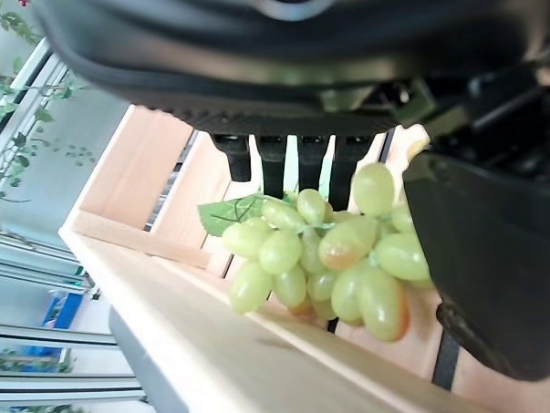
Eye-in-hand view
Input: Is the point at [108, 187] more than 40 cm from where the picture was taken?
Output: No.
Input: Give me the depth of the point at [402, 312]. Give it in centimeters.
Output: Approximately 11.2 cm.
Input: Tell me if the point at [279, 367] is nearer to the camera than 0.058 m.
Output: No.
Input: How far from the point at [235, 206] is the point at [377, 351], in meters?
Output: Approximately 0.118 m.
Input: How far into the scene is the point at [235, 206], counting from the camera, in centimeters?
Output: Approximately 17.5 cm.
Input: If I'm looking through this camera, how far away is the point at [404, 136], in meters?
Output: Approximately 0.183 m.
